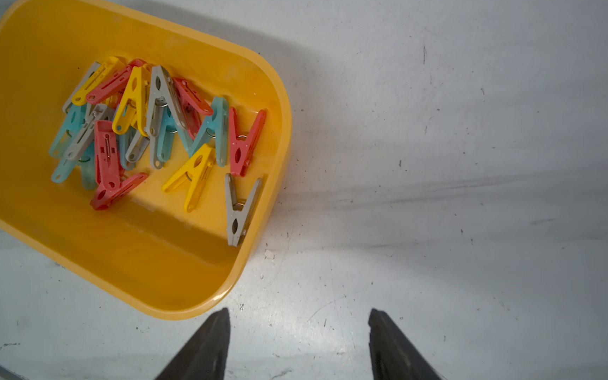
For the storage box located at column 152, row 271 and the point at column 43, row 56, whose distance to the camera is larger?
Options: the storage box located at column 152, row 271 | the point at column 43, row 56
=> the point at column 43, row 56
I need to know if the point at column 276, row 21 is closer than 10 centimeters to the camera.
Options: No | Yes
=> No
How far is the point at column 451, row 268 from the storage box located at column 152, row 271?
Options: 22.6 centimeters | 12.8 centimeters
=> 22.6 centimeters
